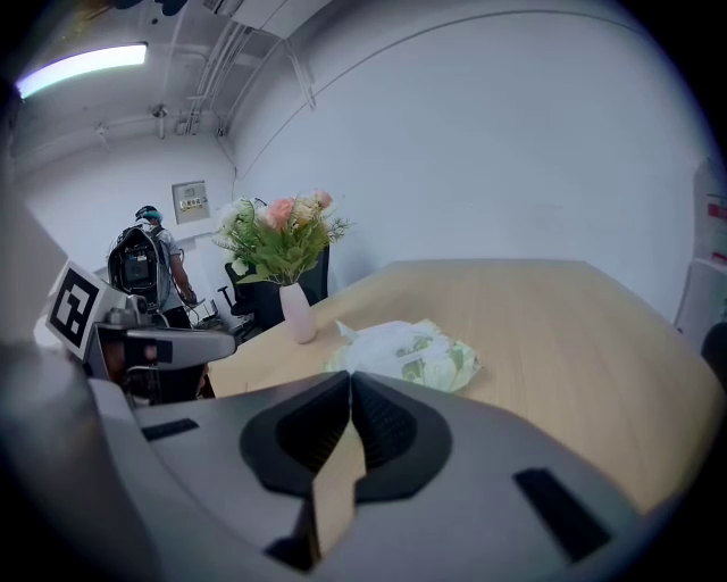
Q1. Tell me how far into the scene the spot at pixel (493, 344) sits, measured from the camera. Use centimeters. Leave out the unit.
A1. 22.9

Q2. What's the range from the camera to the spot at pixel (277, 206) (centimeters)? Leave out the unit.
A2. 22.9

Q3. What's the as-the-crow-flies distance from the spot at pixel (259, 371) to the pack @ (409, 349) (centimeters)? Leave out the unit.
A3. 28.2

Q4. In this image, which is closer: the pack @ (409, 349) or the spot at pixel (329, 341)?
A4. pack @ (409, 349)

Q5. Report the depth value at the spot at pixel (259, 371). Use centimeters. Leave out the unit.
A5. 28.4

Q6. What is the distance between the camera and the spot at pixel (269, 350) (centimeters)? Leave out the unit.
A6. 34.8

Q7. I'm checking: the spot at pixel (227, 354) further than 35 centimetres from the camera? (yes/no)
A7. No

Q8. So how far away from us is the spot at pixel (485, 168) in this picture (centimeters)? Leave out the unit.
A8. 59.3

